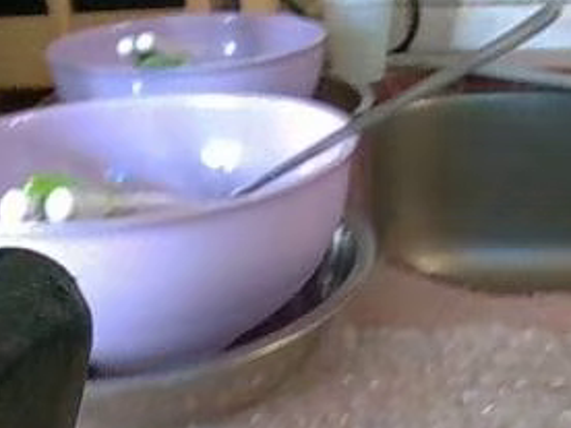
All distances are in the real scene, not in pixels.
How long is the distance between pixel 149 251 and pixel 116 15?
13.45 inches

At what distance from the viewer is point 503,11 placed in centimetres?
67.1

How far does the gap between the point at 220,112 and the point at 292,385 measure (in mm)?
125

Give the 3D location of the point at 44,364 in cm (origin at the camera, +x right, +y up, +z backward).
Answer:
(-2.5, -1.5, -8.4)

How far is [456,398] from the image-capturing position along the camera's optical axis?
24.7 centimetres

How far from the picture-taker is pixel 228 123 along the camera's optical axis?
33.3 centimetres

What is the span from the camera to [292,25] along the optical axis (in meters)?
0.475

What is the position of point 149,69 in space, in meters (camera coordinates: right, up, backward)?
(-0.061, 0.065, -0.382)

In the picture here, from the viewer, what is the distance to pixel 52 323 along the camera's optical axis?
8.8 centimetres

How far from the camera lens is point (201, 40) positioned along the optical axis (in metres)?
0.495

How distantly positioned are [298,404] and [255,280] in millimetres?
42

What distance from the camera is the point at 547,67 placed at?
618mm

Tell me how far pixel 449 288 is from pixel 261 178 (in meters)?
0.086

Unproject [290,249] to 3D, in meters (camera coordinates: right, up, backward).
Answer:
(0.002, -0.011, -0.249)

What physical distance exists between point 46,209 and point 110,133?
12.7cm

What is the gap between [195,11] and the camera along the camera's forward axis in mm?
524

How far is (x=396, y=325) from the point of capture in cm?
28.9
